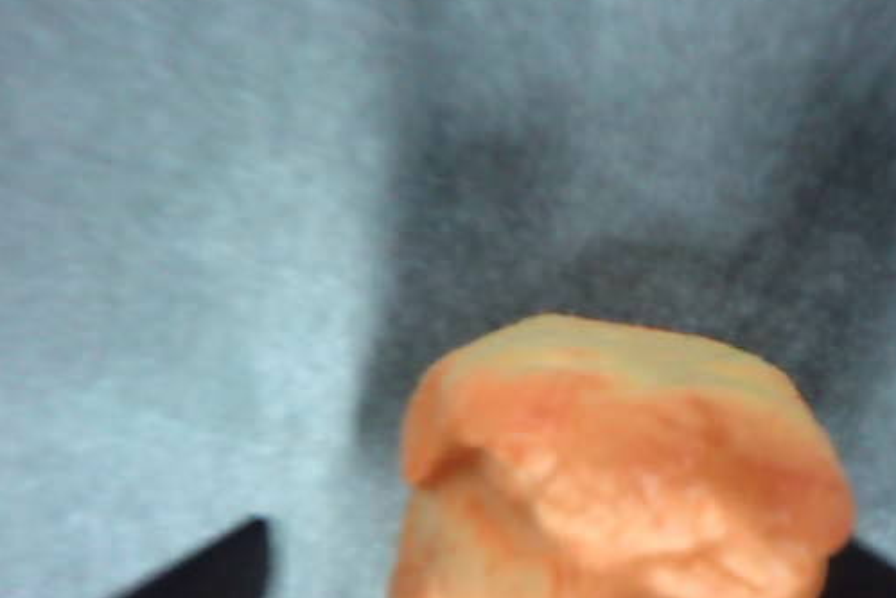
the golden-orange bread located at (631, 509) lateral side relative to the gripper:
right
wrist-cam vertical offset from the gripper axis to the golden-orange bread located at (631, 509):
2.1 centimetres up
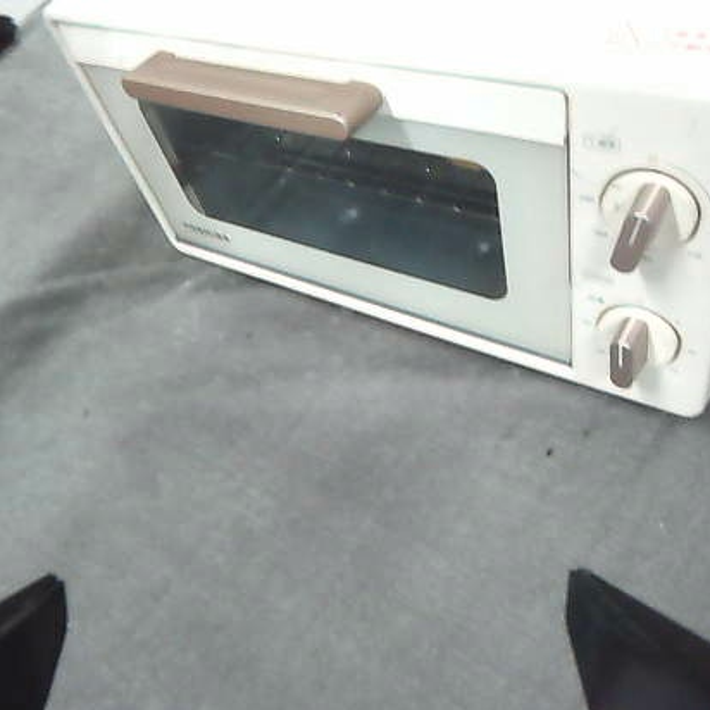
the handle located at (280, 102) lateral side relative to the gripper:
left
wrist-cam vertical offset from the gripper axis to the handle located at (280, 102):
7.5 centimetres up
